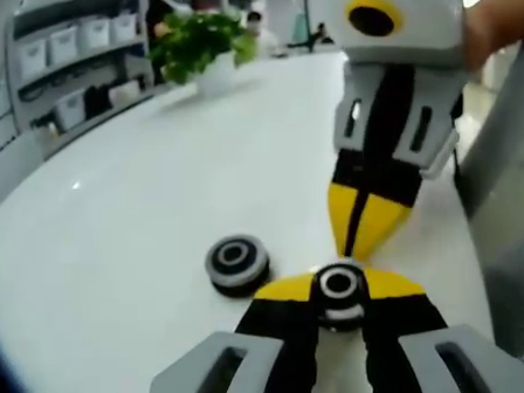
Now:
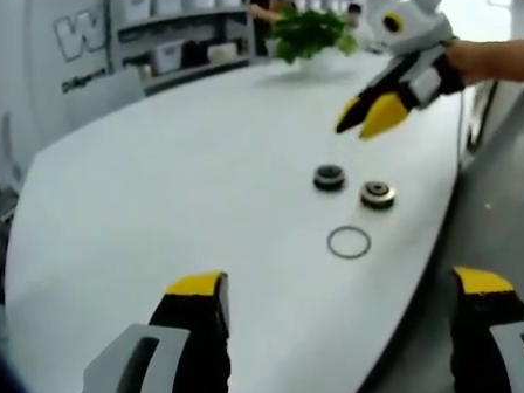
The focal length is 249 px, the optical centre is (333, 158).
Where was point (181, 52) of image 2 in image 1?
[83, 101]
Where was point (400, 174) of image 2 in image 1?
hidden
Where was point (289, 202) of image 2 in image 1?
[180, 337]
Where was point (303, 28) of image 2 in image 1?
[190, 36]
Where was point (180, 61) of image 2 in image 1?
[84, 112]
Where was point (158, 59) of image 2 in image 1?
[62, 114]
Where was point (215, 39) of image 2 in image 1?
[116, 80]
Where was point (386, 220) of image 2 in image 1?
hidden
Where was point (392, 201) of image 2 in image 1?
hidden
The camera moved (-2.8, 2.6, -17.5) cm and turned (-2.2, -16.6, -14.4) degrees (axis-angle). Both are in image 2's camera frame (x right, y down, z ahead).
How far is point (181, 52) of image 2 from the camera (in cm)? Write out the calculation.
Same point in image 1: (83, 101)
Lens distortion: too large to triangulate
Estimated depth ≈ 191.5 cm
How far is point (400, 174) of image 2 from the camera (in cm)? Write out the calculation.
Same point in image 1: hidden, so can't triangulate
Estimated depth ≈ 35.8 cm
